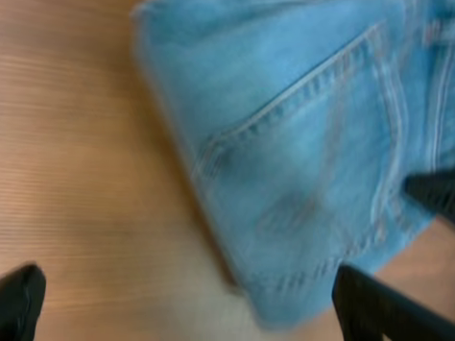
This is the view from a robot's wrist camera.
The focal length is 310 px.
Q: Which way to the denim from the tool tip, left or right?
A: right
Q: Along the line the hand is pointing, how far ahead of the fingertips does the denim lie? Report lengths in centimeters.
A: 15.0
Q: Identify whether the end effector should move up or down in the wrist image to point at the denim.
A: up
